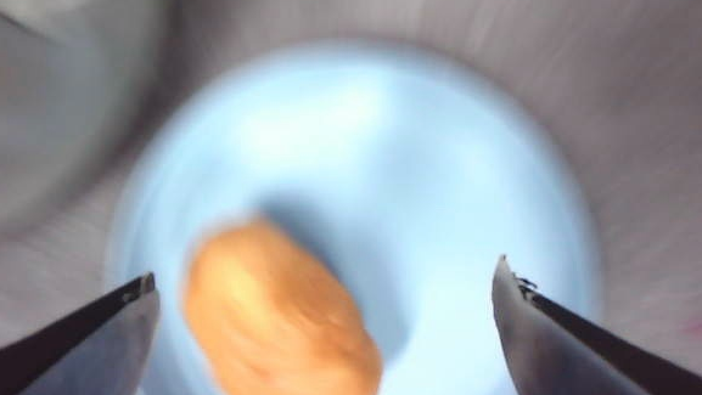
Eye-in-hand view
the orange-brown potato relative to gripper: Left: 1.8 cm, down: 4.8 cm and forward: 5.1 cm
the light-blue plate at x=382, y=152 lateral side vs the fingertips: Right
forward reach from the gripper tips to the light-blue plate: 11.8 cm
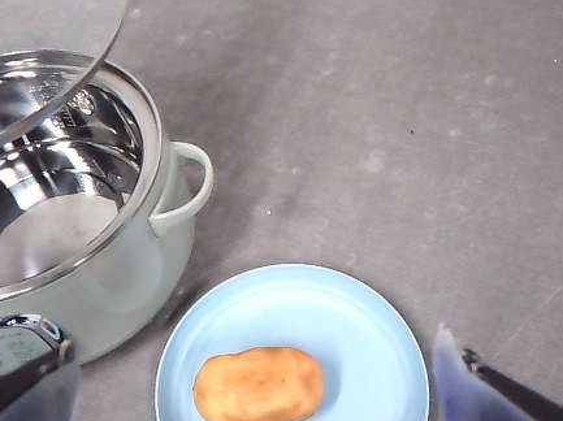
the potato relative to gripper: Right: 0.3 cm, down: 16.3 cm and forward: 22.0 cm
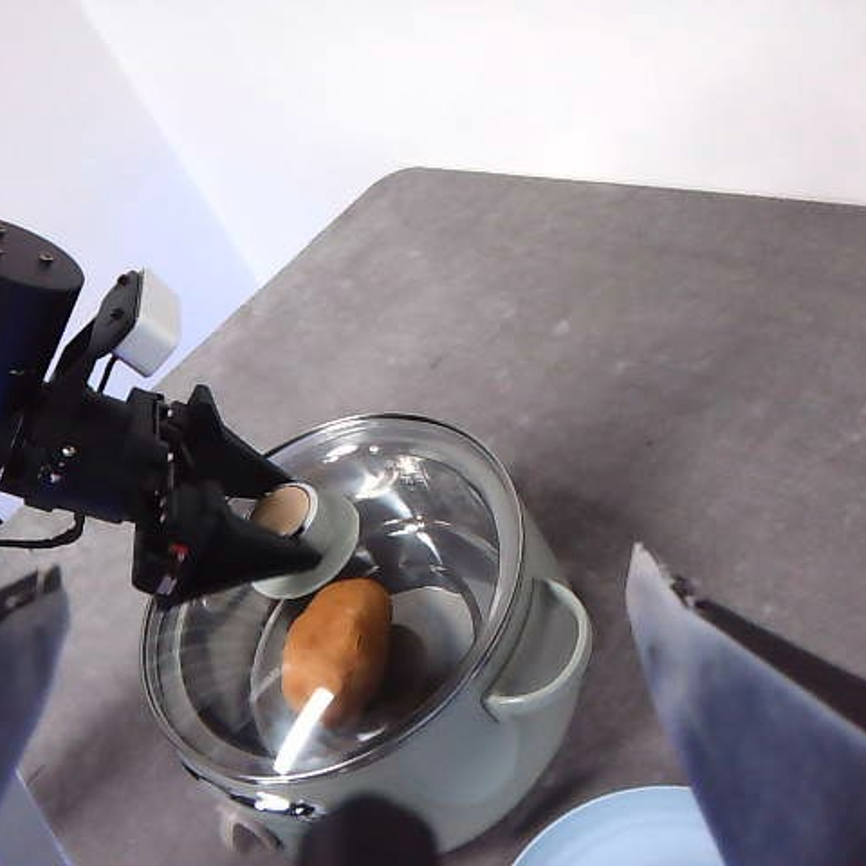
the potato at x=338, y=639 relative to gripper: Left: 0.9 cm, down: 21.3 cm and forward: 28.3 cm
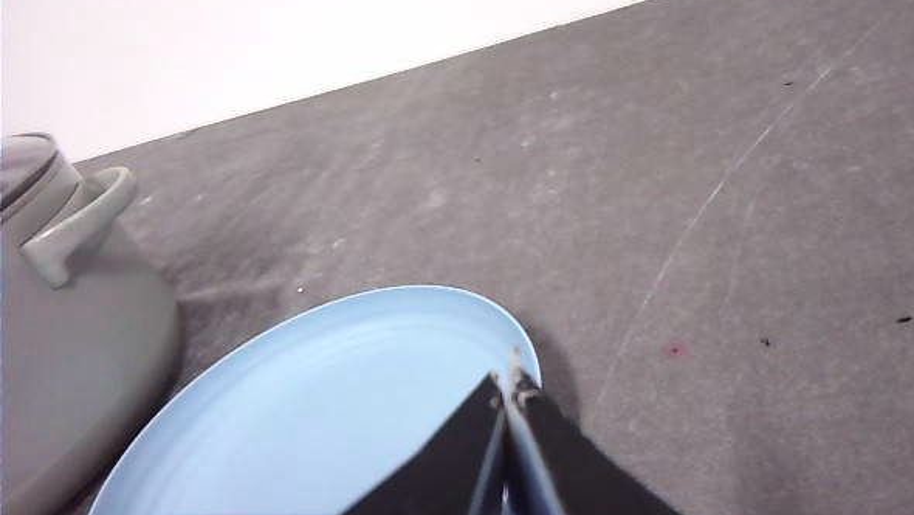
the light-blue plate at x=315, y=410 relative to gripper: Left: 9.2 cm, down: 12.0 cm and forward: 17.2 cm
